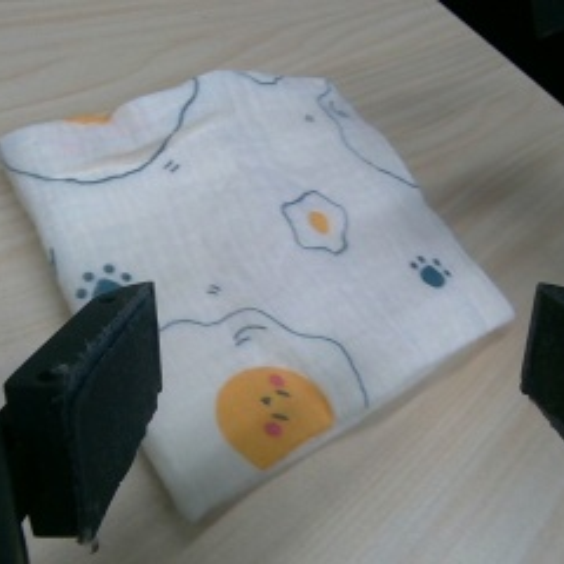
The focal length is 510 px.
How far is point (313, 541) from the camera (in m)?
0.15
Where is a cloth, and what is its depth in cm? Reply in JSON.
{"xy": [226, 193], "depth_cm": 18.8}
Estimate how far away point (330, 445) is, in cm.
16.8
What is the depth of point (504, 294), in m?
0.23
